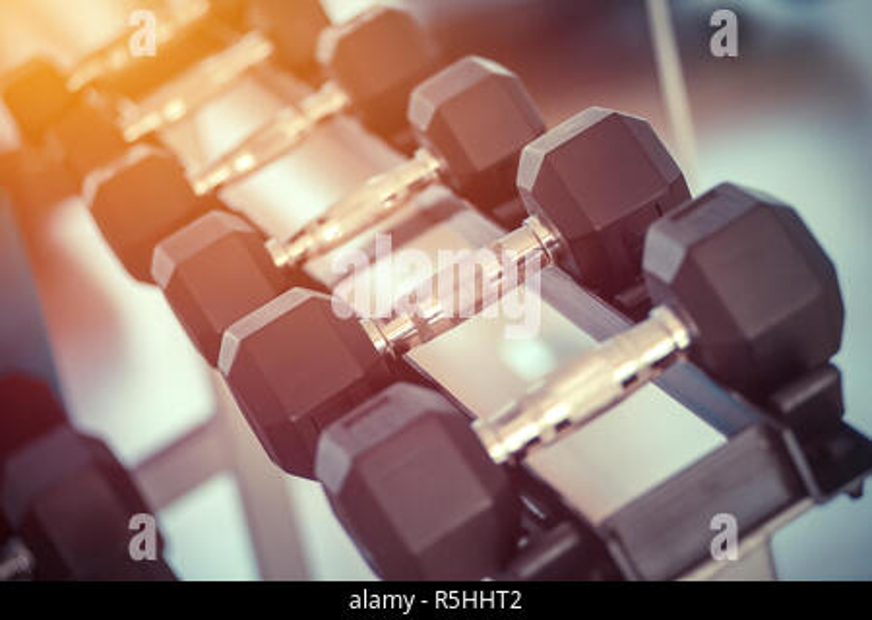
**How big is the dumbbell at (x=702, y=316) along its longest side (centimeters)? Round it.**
about 30 cm

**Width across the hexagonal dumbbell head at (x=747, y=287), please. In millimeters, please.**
about 112 mm

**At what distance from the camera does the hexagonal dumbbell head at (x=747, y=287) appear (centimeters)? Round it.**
about 86 cm

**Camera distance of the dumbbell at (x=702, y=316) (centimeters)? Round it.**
about 87 cm

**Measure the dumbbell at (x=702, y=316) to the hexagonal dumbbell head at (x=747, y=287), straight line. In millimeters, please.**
about 30 mm

